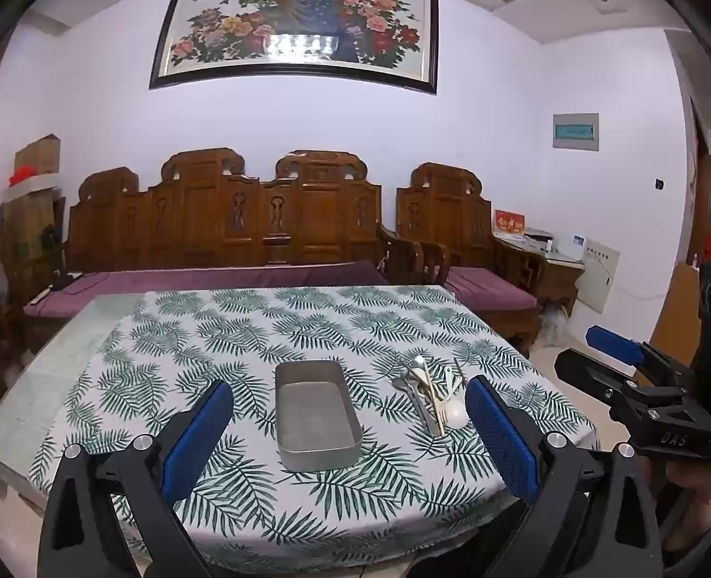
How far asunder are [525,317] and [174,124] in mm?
2263

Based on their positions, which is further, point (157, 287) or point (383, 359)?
point (157, 287)

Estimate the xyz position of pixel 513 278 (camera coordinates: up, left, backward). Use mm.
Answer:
(70, -973, -1595)

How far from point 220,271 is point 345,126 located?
3.540 ft

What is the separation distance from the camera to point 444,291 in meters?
1.07

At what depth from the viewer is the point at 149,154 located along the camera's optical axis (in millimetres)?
1282

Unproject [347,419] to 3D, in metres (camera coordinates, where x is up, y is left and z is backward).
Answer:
(-0.223, 0.014, -0.461)

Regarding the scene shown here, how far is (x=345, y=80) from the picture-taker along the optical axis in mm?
1401

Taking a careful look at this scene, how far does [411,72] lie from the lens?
1436mm

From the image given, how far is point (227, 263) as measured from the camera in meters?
1.50

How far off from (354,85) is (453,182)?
875mm

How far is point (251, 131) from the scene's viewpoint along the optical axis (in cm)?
140.4

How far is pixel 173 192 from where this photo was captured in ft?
4.49

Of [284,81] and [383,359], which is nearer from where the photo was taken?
[383,359]

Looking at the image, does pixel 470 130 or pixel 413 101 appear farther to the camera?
pixel 470 130

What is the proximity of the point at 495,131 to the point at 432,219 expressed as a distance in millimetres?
871

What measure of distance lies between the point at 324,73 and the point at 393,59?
0.45 meters

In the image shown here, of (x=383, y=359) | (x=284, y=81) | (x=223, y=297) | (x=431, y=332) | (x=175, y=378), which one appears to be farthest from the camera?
(x=284, y=81)

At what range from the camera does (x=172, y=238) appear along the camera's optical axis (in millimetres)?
1405

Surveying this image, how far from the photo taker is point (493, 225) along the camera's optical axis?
1.84 meters

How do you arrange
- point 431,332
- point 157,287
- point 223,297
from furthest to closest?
point 157,287
point 223,297
point 431,332

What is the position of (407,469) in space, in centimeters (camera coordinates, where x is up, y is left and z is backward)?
(-26.9, -8.0, -36.8)

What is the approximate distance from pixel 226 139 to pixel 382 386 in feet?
5.12
